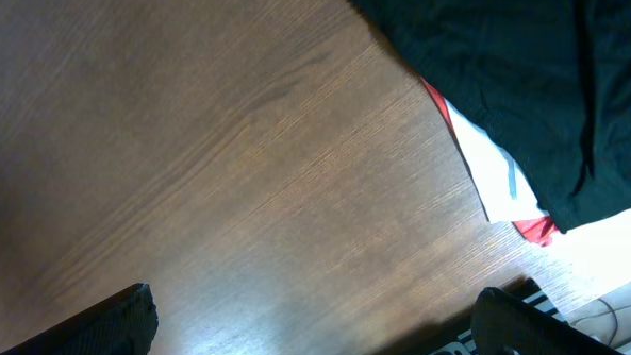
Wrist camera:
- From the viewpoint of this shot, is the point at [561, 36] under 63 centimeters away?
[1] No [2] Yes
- 2
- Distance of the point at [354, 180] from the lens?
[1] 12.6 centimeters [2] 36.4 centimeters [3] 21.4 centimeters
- 2
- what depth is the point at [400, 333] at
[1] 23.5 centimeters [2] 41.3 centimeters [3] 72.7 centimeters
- 2
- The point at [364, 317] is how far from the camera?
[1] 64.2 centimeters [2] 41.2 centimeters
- 2
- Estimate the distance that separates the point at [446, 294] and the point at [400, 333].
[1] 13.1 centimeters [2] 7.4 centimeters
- 2
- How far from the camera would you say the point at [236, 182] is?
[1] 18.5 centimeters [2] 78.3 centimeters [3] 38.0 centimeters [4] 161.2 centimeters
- 3
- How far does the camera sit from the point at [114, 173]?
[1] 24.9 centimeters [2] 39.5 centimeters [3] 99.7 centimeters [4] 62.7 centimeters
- 2
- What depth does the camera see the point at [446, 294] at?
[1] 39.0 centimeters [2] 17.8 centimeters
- 1
